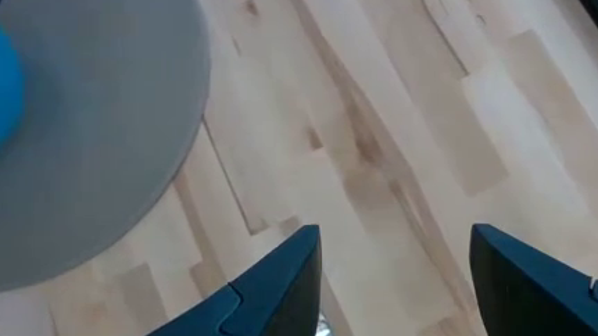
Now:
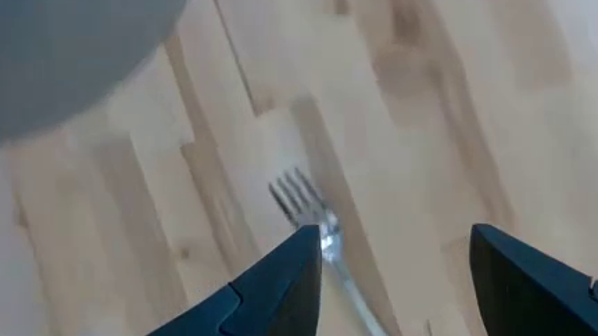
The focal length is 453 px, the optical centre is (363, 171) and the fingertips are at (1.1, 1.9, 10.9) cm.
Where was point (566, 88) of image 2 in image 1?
[504, 185]
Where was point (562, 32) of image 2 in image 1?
[494, 141]
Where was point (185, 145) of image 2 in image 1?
[193, 265]
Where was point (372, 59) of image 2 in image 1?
[343, 181]
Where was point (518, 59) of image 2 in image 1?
[461, 168]
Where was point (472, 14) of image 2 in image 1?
[420, 137]
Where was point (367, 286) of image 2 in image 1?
out of view
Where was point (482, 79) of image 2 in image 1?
[434, 188]
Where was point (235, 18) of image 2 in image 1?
[231, 161]
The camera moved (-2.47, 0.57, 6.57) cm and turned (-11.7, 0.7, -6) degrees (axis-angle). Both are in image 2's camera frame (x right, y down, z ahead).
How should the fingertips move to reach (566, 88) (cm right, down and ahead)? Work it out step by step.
Same point in image 1: (504, 185)
Lens distortion: small
With the camera's turn undone = (504, 185) rotated by (11.7, -0.7, 6) degrees = (502, 107)
Disparity in x = 502 - 566 = -64 px
Pixels from centre = 502 - 363 = 139 px
Depth = (focal length * move right - pixels from centre * move ahead) / disparity = (453 * (-2.47) - 139 * 6.57) / (-64) = (-1118.91 - 913.23) / (-64) = -2032.14 / (-64) = 31.8 cm
Right of the camera = (x - centre x) * depth / focal length = (566 - 363) * 31.8 / 453 = 14.3 cm
Down from the camera = (y - centre y) * depth / focal length = (88 - 171) * 31.8 / 453 = -5.8 cm
Offset = (right, down, depth) - fingertips = (14.3, -5.8, 31.8) - (1.1, 1.9, 10.9) = (13.2, -7.7, 20.9) cm
Between the fingers? no
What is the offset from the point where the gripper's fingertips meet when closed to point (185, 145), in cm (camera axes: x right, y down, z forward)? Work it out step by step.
Same point in image 1: (193, 265)
Lens distortion: small, but the point shifts too little to triangulate reliably
Depth by eye ≈ 31.3 cm
Right of the camera = (x - centre x) * depth / focal length = (185 - 363) * 31.3 / 453 = -12.3 cm
Down from the camera = (y - centre y) * depth / focal length = (145 - 171) * 31.3 / 453 = -1.8 cm
Offset = (right, down, depth) - fingertips = (-12.3, -1.8, 31.3) - (1.1, 1.9, 10.9) = (-13.4, -3.7, 20.4) cm
Between the fingers? no
